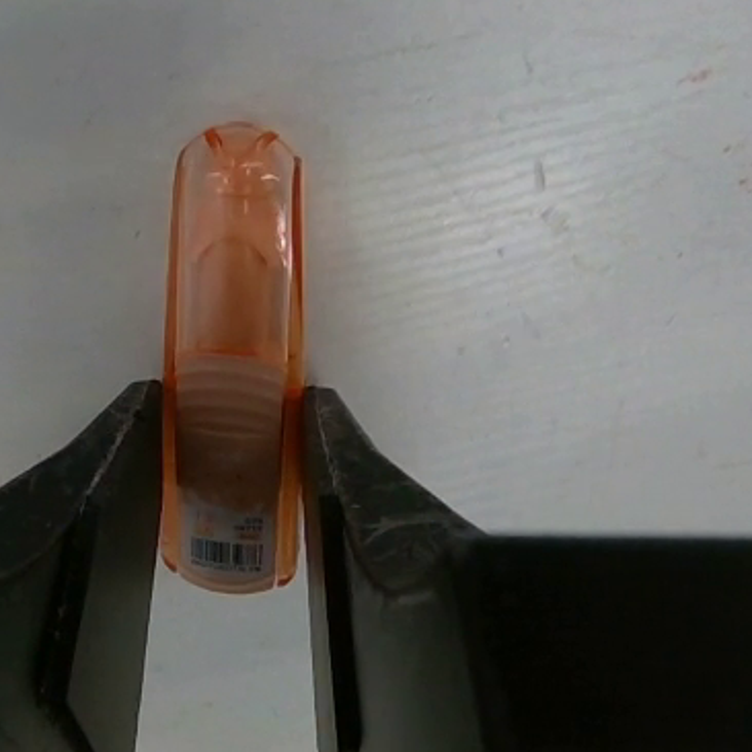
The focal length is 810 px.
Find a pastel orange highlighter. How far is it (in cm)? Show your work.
Location: (231, 455)
Endpoints: (229, 590), (239, 124)
Size in the image = √((239 − 229)² + (590 − 124)²) = 466 px
Real size ≈ 8.0 cm
Distance = focal length × real size / size in the image = 810 × 8.0 / 466 = 13.9 cm
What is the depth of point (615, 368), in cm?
15.4
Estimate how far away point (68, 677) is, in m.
0.077
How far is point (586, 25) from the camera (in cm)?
13.1
